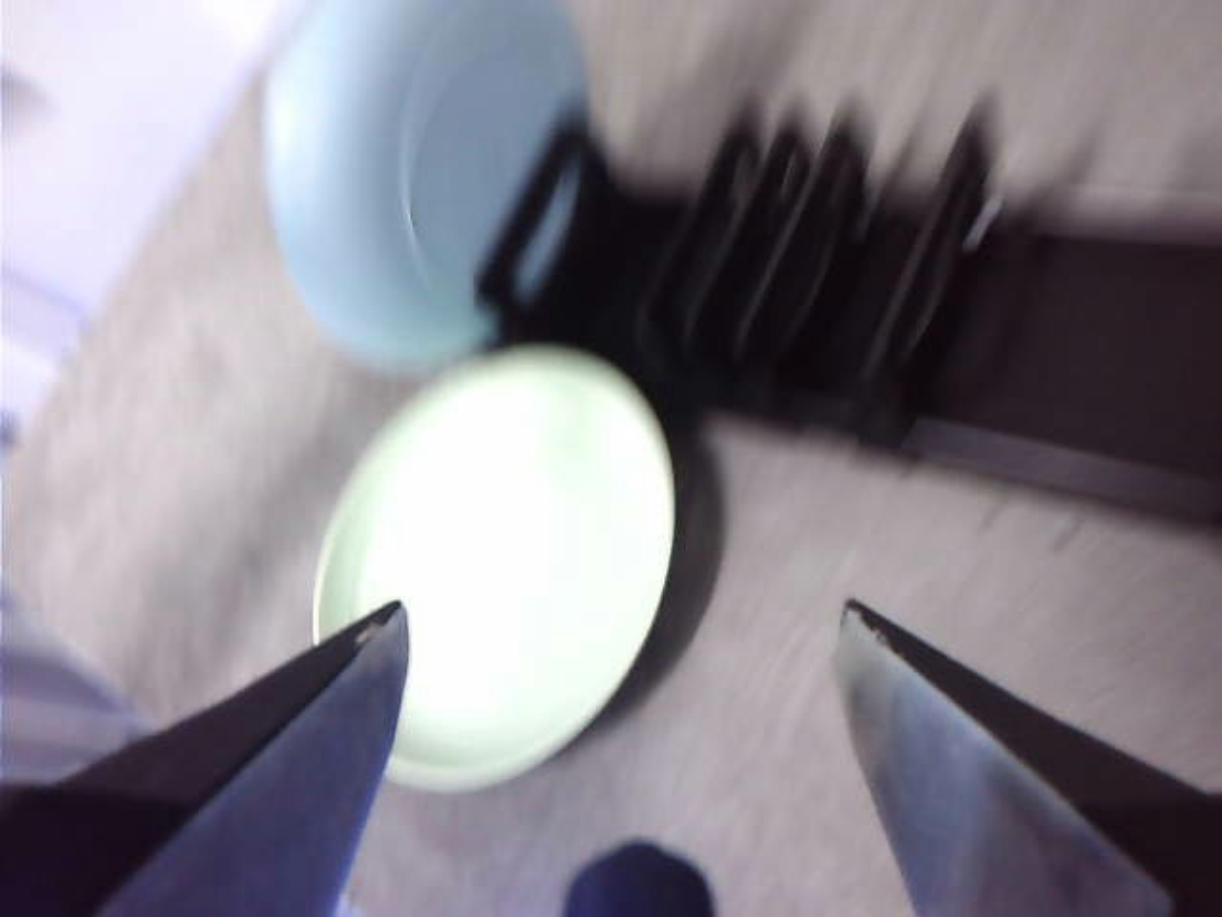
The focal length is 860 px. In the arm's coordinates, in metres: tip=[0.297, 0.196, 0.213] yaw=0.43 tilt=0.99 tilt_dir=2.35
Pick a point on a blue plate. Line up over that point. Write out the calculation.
Blue plate: pixel (413, 165)
Going straight down, the gripper lands at: (900, 810)
Error right in the picture ≈ -0.119 m
Error up in the picture ≈ 0.217 m
Picture right, in the arm's axes = (cos(yaw), sin(yaw)) = (cos(0.43), sin(0.43)) = (0.909, 0.417)
Picture up, in the arm's axes = (-sin(yaw), cos(yaw)) = (-0.417, 0.909)
Move = error right × picture right + error up × picture up = -0.119 × (0.909, 0.417) + 0.217 × (-0.417, 0.909) = (-0.199, 0.148) m
Target = tip + move = (0.297, 0.196) + (-0.199, 0.148) = (0.098, 0.344) m
Length of the move = √((-0.199)² + 0.148²) = 0.248 m
Lined up before the move (within 0.02 m)? 0.248 ≥ 0.02, so no
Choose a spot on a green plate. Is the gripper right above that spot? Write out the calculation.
Green plate: pixel (499, 558)
Going straight down, the gripper lands at: (900, 810)
Error right in the picture ≈ -0.173 m
Error up in the picture ≈ 0.124 m
Picture right, in the arm's axes = (cos(yaw), sin(yaw)) = (cos(0.43), sin(0.43)) = (0.909, 0.417)
Picture up, in the arm's axes = (-sin(yaw), cos(yaw)) = (-0.417, 0.909)
Move = error right × picture right + error up × picture up = -0.173 × (0.909, 0.417) + 0.124 × (-0.417, 0.909) = (-0.209, 0.041) m
Target = tip + move = (0.297, 0.196) + (-0.209, 0.041) = (0.088, 0.237) m
Length of the move = √((-0.209)² + 0.041²) = 0.213 m
Lined up (within 0.02 m)? 0.213 ≥ 0.02, so no
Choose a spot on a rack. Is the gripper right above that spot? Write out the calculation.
Rack: pixel (841, 289)
Going straight down, the gripper lands at: (900, 810)
Error right in the picture ≈ 0.012 m (as if seen from straight overhead; perspective puts the point's pixel left of the landing spot)
Error up in the picture ≈ 0.199 m
Picture right, in the arm's axes = (cos(yaw), sin(yaw)) = (cos(0.43), sin(0.43)) = (0.909, 0.417)
Picture up, in the arm's axes = (-sin(yaw), cos(yaw)) = (-0.417, 0.909)
Move = error right × picture right + error up × picture up = 0.012 × (0.909, 0.417) + 0.199 × (-0.417, 0.909) = (-0.072, 0.186) m
Target = tip + move = (0.297, 0.196) + (-0.072, 0.186) = (0.225, 0.382) m
Length of the move = √((-0.072)² + 0.186²) = 0.199 m
Lined up (within 0.02 m)? 0.199 ≥ 0.02, so no
